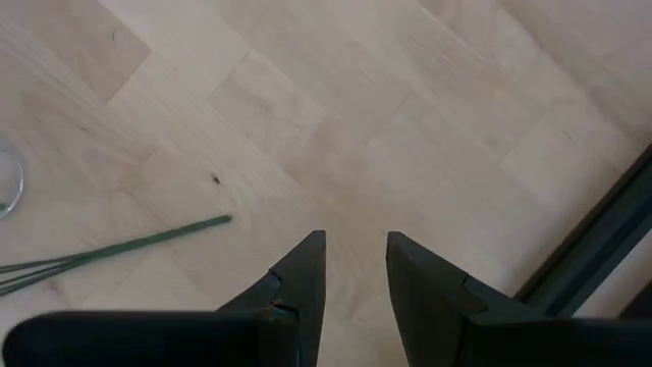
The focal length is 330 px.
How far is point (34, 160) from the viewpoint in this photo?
221 millimetres

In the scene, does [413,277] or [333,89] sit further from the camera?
[333,89]

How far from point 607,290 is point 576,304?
1.02 inches

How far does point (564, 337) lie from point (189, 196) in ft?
0.70

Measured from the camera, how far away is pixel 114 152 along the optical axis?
219 millimetres

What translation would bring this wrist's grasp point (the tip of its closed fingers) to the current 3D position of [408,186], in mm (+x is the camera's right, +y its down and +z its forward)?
(41, -18, 100)

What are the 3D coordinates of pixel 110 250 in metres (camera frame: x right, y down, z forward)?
(-0.143, 0.043, 0.216)

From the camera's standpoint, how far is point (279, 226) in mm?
212

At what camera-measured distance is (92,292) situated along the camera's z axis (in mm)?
216

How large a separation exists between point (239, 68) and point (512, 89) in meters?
0.18

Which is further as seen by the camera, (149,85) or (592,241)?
(149,85)

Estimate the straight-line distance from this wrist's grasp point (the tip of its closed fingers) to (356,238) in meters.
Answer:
0.10

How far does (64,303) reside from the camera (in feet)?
0.71

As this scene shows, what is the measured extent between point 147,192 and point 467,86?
22.0 centimetres

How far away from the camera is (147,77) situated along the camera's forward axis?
0.22m

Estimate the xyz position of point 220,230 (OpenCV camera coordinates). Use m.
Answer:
(-0.069, 0.029, 0.213)

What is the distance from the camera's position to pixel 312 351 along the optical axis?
7.7 centimetres

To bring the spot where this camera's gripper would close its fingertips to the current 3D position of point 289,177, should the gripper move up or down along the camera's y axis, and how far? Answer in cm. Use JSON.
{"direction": "up", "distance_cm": 2.4}

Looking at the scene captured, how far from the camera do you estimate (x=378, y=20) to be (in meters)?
0.21

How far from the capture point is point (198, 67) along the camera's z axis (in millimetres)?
219

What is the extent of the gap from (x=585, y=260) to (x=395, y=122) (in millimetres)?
139

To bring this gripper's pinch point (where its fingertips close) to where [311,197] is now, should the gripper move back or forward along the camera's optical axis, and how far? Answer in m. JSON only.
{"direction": "forward", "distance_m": 0.103}

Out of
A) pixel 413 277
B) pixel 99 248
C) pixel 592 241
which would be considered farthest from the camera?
pixel 99 248

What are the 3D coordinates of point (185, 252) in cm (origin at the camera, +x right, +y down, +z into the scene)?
(-9.2, 4.3, 21.4)

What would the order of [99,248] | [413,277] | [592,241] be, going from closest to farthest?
[413,277] → [592,241] → [99,248]

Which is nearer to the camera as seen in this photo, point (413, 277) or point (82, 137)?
point (413, 277)

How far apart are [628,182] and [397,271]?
7.89 inches
